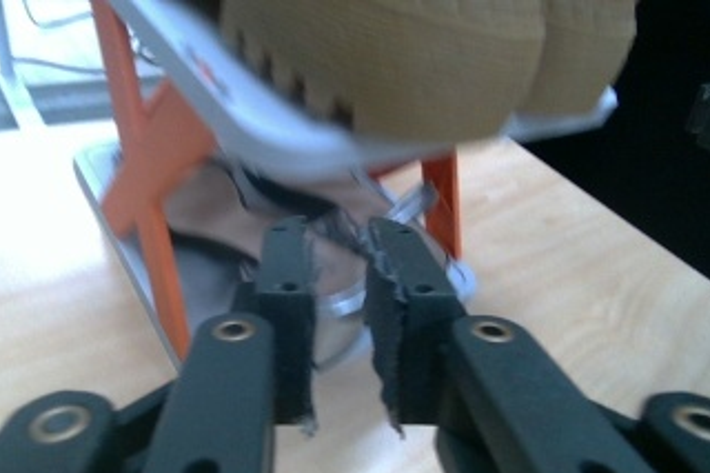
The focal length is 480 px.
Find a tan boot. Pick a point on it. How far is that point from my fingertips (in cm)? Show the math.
Where the fingertips would meet: at (327, 245), depth ≈ 10.8 cm
Tan boot: at (409, 69), depth ≈ 14.7 cm
Forward = object depth − fingertip depth = 14.7 − 10.8 = 3.9 cm
Right of the fingertips ≈ 2.7 cm
Down from the fingertips ≈ -5.6 cm
Straight-line distance = √(forward² + right² + down²) = √(3.9² + 2.7² + (-5.6)²) = 7.3 cm
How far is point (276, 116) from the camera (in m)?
0.158
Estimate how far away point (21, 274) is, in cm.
29.3
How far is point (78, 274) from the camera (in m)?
0.304
